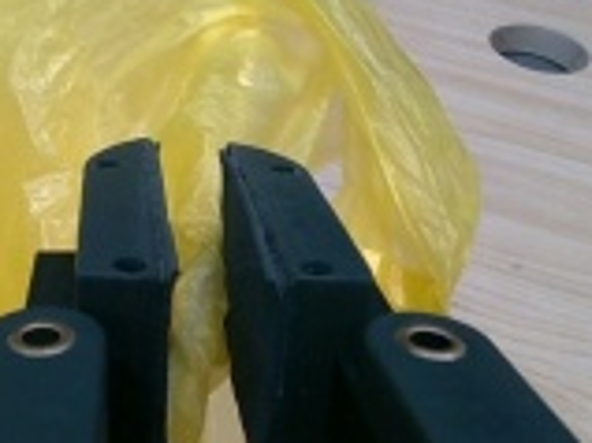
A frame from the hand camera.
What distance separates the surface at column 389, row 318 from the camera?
3.1in.
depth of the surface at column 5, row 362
It's roughly 2.5in from the lens.
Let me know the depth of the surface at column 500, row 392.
Around 2.7in.
